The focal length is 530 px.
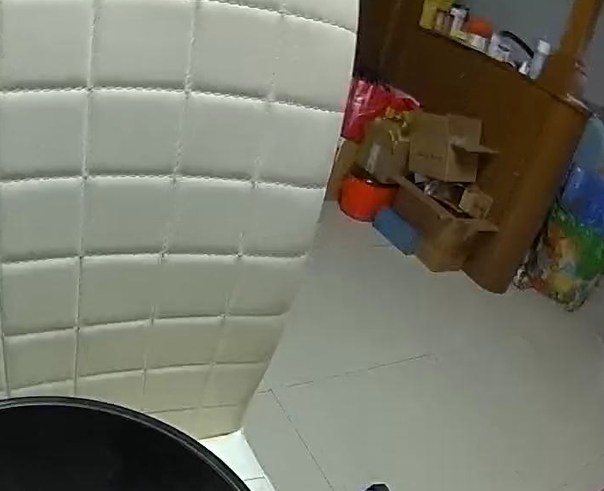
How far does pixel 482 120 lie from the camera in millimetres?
2068

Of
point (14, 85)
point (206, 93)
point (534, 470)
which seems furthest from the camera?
point (534, 470)

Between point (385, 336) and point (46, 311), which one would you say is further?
point (385, 336)

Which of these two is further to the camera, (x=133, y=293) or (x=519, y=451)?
(x=519, y=451)

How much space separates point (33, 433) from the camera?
250 mm

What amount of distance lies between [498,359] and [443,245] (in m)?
0.51

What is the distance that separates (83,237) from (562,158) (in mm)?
1971

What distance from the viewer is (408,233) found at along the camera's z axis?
214.3cm

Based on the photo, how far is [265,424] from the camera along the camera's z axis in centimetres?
117.8

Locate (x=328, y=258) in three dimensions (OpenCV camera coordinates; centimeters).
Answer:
(9.4, 4.5, 190.4)

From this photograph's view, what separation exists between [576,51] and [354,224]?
1210 mm

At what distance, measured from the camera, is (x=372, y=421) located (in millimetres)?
1295

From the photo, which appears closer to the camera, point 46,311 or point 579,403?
point 46,311

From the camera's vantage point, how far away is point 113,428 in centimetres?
26.0

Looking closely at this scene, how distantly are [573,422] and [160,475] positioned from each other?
5.683 feet

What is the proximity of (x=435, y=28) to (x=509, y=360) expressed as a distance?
57.79 inches

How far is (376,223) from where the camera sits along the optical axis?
7.417ft

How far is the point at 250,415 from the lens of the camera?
1.18m

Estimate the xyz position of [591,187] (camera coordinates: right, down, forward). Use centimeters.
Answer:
(133.6, -32.9, 216.5)

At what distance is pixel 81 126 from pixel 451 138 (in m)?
1.84

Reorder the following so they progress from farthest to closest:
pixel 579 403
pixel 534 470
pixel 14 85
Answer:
1. pixel 579 403
2. pixel 534 470
3. pixel 14 85

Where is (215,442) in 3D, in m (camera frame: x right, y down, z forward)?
(-0.093, 0.219, 0.556)

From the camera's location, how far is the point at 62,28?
0.29 meters
